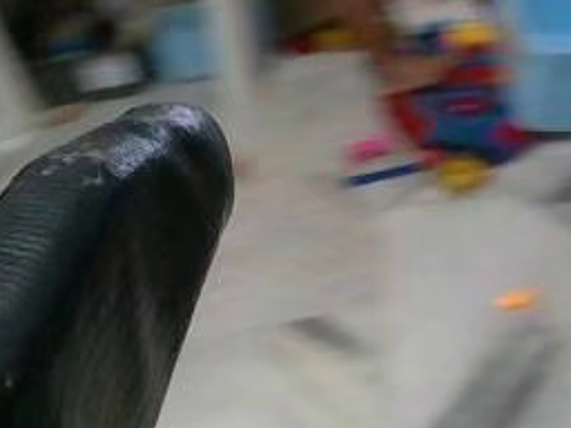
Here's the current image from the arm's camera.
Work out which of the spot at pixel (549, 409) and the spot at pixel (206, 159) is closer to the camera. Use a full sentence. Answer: Looking at the spot at pixel (549, 409) and the spot at pixel (206, 159), the camera sits closer to the spot at pixel (206, 159).
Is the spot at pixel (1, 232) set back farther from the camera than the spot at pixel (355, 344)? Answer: No.
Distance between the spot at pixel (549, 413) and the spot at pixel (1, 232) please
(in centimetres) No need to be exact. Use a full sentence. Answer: The distance separating the spot at pixel (549, 413) and the spot at pixel (1, 232) is roughly 98 centimeters.
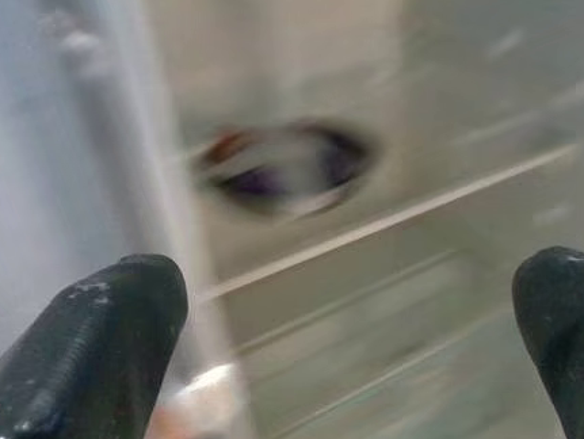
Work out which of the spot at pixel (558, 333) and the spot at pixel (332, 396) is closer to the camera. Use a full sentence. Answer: Looking at the spot at pixel (558, 333) and the spot at pixel (332, 396), the camera sits closer to the spot at pixel (558, 333).
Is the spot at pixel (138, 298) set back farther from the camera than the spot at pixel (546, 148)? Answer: No.
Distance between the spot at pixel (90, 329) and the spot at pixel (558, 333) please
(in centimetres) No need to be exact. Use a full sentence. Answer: The distance separating the spot at pixel (90, 329) and the spot at pixel (558, 333) is roughly 7 centimeters.
